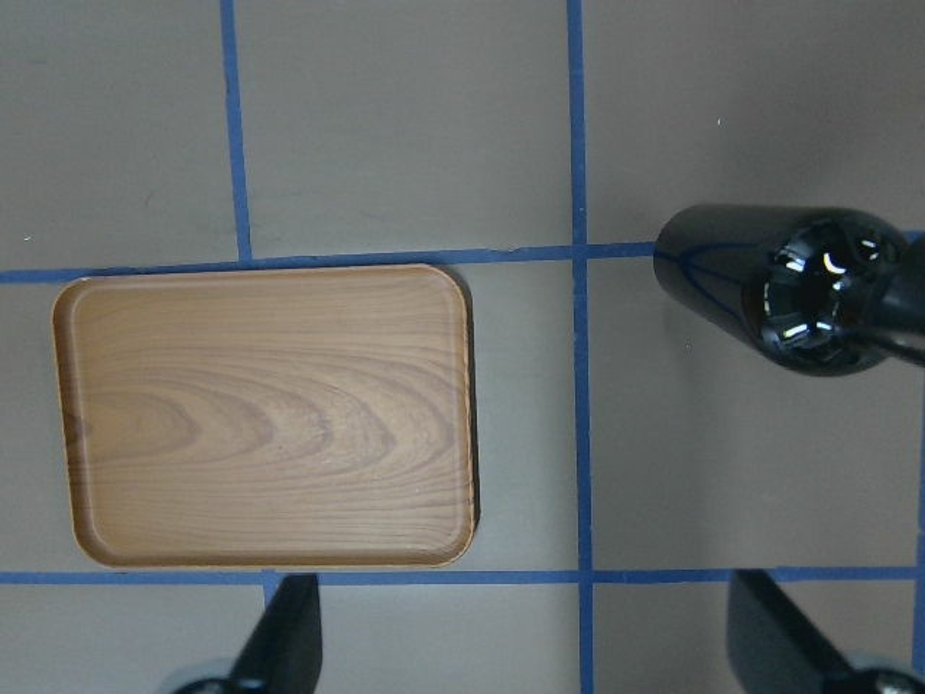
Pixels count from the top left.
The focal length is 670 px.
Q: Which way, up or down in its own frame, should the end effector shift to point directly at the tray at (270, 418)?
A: Down.
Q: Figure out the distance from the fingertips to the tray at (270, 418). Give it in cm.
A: 37.8 cm.
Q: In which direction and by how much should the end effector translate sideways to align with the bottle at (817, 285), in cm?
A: Right: 12.8 cm.
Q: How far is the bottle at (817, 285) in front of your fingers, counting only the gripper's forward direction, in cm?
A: 11.5 cm.
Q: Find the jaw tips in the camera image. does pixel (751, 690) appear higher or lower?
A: Lower.
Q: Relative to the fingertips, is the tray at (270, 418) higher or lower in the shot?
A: Higher.
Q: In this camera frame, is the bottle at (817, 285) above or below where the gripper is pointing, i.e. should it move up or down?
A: Up.
